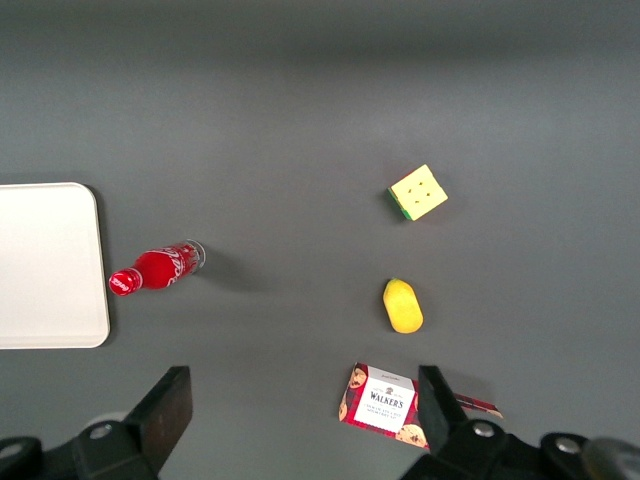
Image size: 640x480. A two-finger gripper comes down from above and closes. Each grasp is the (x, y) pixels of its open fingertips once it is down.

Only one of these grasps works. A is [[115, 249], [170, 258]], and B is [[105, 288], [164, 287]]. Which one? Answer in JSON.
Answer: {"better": "B", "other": "misses"}

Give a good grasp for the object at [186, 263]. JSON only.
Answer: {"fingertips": [[133, 256], [150, 294]]}

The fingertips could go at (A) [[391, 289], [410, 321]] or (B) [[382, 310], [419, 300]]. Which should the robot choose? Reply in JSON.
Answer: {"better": "B", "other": "too_narrow"}

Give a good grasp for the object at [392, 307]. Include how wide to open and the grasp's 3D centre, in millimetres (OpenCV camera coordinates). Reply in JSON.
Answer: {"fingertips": [[379, 312], [421, 297]], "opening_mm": 66, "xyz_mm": [115, 97, 582]}

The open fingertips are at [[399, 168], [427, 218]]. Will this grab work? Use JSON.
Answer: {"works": true}

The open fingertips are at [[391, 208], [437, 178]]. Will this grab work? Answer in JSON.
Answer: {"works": true}

